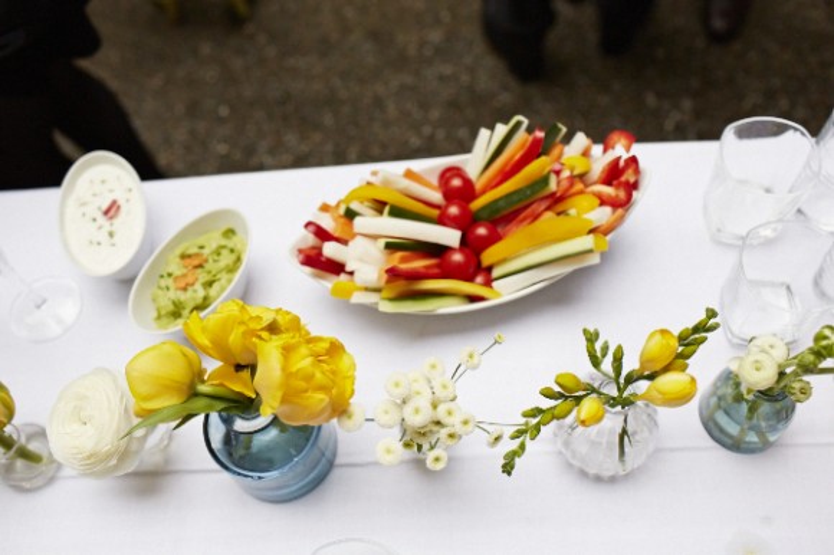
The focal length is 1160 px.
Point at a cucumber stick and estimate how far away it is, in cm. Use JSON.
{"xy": [550, 255], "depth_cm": 103.5}
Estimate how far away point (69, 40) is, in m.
1.360
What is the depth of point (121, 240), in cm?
114.3
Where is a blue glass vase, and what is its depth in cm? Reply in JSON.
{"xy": [271, 453], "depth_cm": 95.1}
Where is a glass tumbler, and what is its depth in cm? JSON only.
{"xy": [758, 176], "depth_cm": 110.5}
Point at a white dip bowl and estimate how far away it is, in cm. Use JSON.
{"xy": [104, 216], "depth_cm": 115.8}
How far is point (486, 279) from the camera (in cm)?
105.6
